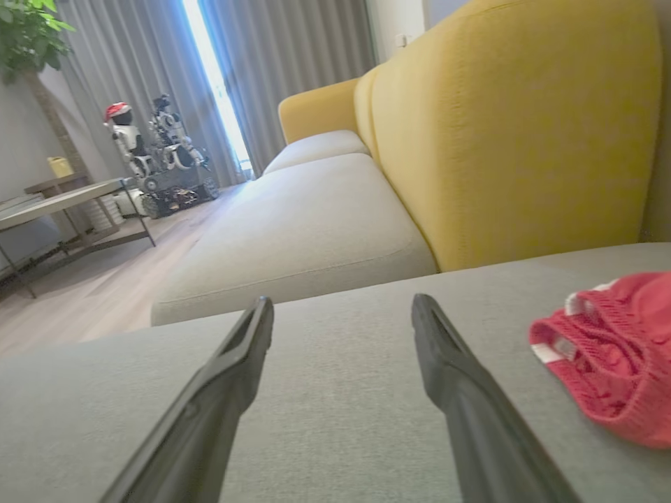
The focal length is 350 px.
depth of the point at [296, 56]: 341.9 cm.
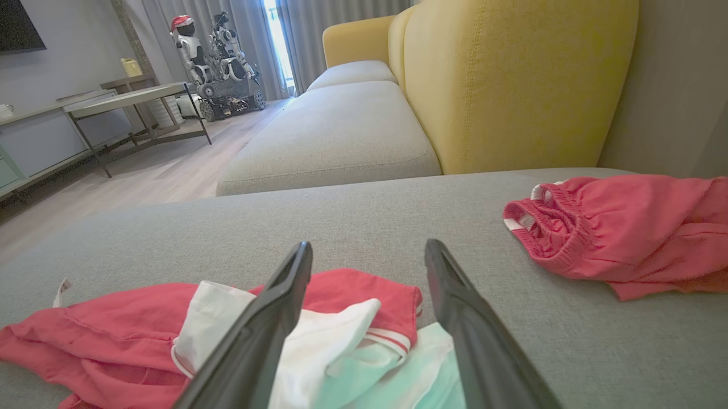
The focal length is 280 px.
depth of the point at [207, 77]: 318.9 cm.
